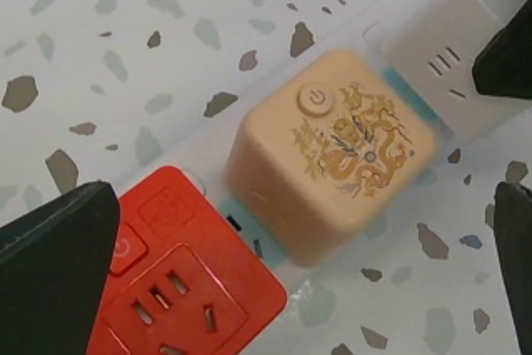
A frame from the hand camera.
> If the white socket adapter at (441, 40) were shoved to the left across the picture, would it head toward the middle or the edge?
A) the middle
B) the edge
A
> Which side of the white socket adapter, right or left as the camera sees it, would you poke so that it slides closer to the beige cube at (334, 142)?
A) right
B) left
A
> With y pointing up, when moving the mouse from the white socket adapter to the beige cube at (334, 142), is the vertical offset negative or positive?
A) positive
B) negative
B
